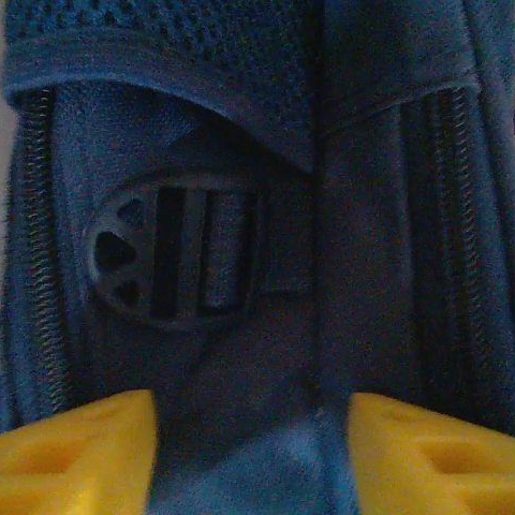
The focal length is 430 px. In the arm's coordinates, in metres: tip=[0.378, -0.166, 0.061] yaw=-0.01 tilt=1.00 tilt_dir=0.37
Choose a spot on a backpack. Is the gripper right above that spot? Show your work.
Backpack: pixel (273, 211)
Spot straight below the gripper: (250, 414)
Error right in the picture ≈ 0.010 m
Error up in the picture ≈ 0.044 m
Picture right, in the arm's axes = (cos(yaw), sin(yaw)) = (cos(-0.01), sin(-0.01)) = (1.000, -0.010)
Picture up, in the arm's axes = (-sin(yaw), cos(yaw)) = (0.010, 1.000)
Move = error right × picture right + error up × picture up = 0.010 × (1.000, -0.010) + 0.044 × (0.010, 1.000) = (0.010, 0.044) m
New position = tip + move = (0.378, -0.166) + (0.010, 0.044) = (0.388, -0.122) m
Length of the move = √(0.010² + 0.044²) = 0.045 m
Lined up (within 0.02 m)? 0.045 ≥ 0.02, so no
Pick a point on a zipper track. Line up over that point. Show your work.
Zipper track: pixel (48, 340)
Spot straight below the gripper: (250, 414)
Error right in the picture ≈ -0.027 m
Error up in the picture ≈ 0.019 m
Picture right, in the arm's axes = (cos(yaw), sin(yaw)) = (cos(-0.01), sin(-0.01)) = (1.000, -0.010)
Picture up, in the arm's axes = (-sin(yaw), cos(yaw)) = (0.010, 1.000)
Move = error right × picture right + error up × picture up = -0.027 × (1.000, -0.010) + 0.019 × (0.010, 1.000) = (-0.027, 0.019) m
New position = tip + move = (0.378, -0.166) + (-0.027, 0.019) = (0.351, -0.147) m
Length of the move = √((-0.027)² + 0.019²) = 0.033 m
Lined up before the move (within 0.02 m)? 0.033 ≥ 0.02, so no
